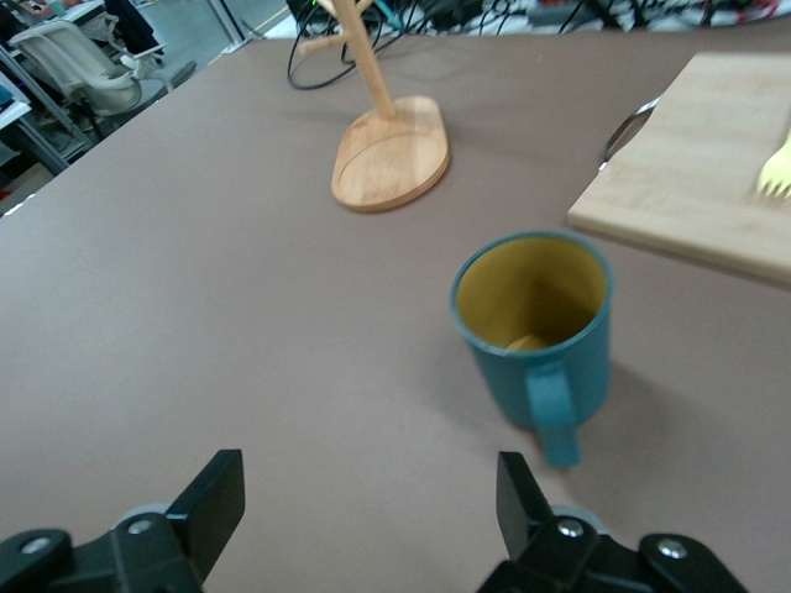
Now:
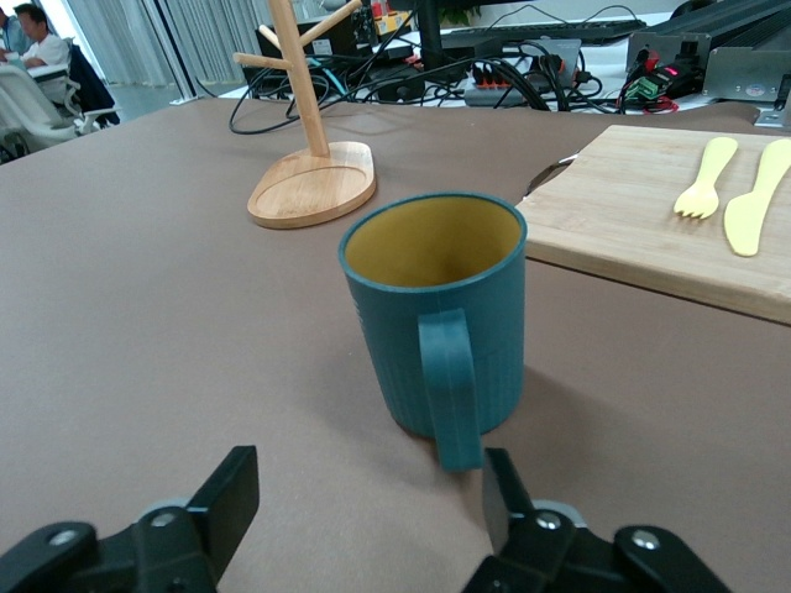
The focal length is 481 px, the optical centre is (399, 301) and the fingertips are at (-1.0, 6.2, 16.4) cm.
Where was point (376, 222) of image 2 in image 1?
[475, 269]
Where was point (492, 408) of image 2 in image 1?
[584, 405]
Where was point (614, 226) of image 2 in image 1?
[695, 203]
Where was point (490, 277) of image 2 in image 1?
[583, 338]
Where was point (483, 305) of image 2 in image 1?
[578, 353]
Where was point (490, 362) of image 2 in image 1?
[582, 384]
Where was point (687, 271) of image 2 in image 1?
[769, 257]
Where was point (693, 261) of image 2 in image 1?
[776, 245]
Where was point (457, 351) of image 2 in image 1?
[560, 400]
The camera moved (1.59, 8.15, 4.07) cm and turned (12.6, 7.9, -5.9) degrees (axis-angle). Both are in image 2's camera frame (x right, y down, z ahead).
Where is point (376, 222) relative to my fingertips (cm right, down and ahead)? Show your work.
Match in image 1: (475, 269)
Lens distortion: small
Corrected for the turn = (475, 269) rotated by (-12.6, -7.9, 5.9) degrees = (406, 380)
Shift in y = 380 − 222 = 158 px
Pixels from centre = 380 − 301 = 79 px
Depth = (focal length × move down − pixels from centre × move ahead) ÷ shift = (481 × 8.15 − 79 × 4.07) ÷ 158 = (3920.15 − 321.53) ÷ 158 = 3598.62 ÷ 158 = 22.8 cm
Right of the camera = (x − centre x) × depth ÷ focal length = (376 − 399) × 22.8 ÷ 481 = -1.1 cm
Down from the camera = (y − centre y) × depth ÷ focal length = (222 − 301) × 22.8 ÷ 481 = -3.7 cm
Offset = (right, down, depth) − fingertips = (-1.1, -3.7, 22.8) − (-1.0, 6.2, 16.4) = (-0.1, -9.9, 6.4) cm
If I closed now, would that point be between the fingertips? no
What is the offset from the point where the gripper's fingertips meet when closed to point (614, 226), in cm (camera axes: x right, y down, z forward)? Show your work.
Match in image 1: (695, 203)
Lens distortion: small
Corrected for the turn = (695, 203) rotated by (-12.6, -7.9, 5.9) degrees = (610, 338)
Shift in y = 338 − 226 = 112 px
Pixels from centre = 338 − 301 = 37 px
Depth = (focal length × move down − pixels from centre × move ahead) ÷ shift = (481 × 8.15 − 37 × 4.07) ÷ 112 = (3920.15 − 150.59) ÷ 112 = 3769.56 ÷ 112 = 33.7 cm
Right of the camera = (x − centre x) × depth ÷ focal length = (614 − 399) × 33.7 ÷ 481 = 15.1 cm
Down from the camera = (y − centre y) × depth ÷ focal length = (226 − 301) × 33.7 ÷ 481 = -5.3 cm
Offset = (right, down, depth) − fingertips = (15.1, -5.3, 33.7) − (-1.0, 6.2, 16.4) = (16.1, -11.5, 17.3) cm
If I closed now, would that point be between the fingertips? no
